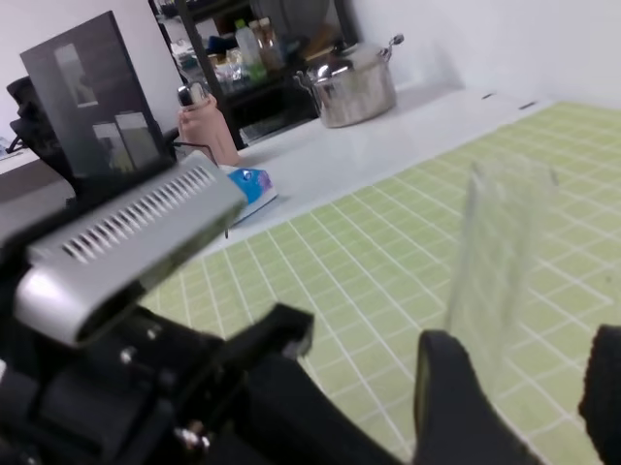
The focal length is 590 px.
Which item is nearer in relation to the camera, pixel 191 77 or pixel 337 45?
pixel 337 45

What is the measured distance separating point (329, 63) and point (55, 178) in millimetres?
2173

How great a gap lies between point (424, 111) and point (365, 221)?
0.519m

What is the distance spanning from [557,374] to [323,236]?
44.3 cm

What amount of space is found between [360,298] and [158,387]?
470 mm

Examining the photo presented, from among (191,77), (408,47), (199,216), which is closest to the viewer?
(199,216)

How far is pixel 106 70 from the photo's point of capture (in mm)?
1108

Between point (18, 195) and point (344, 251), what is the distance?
2.746 metres

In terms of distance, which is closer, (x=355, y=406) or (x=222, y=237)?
(x=355, y=406)

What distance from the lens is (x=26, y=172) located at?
3046 mm

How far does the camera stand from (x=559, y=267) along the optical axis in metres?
0.618

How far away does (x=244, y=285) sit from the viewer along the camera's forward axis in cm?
82.5

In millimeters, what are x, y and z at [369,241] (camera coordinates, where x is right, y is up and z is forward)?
(95, 10, 815)

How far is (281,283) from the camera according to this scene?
792 mm

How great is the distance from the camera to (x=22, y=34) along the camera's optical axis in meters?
2.851

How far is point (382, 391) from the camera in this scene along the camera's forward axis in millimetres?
540

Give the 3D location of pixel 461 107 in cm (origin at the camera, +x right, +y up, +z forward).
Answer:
(33.4, 29.6, 123.3)

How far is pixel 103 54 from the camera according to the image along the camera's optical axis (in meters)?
1.083

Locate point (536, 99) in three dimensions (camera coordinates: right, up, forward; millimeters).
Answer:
(443, 283, 1120)

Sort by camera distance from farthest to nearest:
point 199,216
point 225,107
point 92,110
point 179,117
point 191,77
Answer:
point 191,77 > point 225,107 > point 179,117 > point 92,110 > point 199,216

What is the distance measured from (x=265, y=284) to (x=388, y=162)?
1.330 ft

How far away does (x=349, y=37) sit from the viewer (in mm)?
1844

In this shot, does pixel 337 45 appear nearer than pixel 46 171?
Yes
